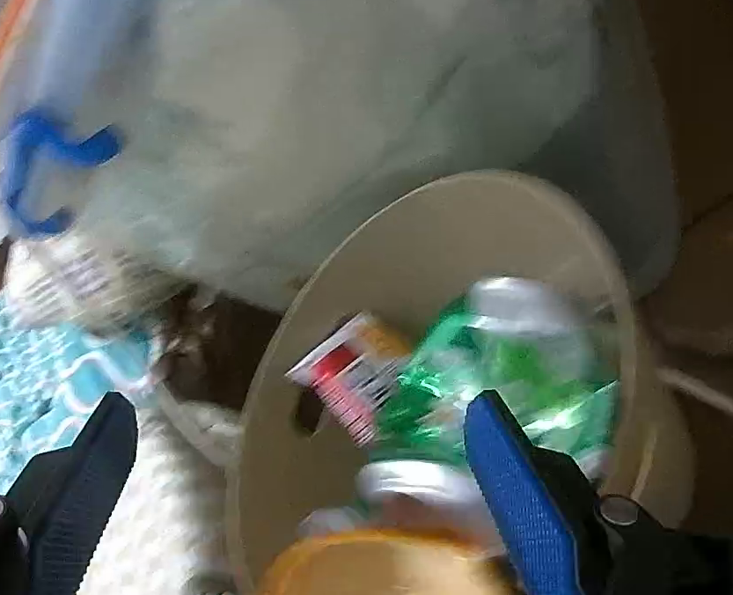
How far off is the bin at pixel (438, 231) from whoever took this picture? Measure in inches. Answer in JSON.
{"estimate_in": 9.9}

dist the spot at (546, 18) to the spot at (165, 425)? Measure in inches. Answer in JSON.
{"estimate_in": 15.8}

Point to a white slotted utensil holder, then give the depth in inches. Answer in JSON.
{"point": null, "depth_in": null}

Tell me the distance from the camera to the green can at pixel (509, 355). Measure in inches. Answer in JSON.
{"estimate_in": 7.0}

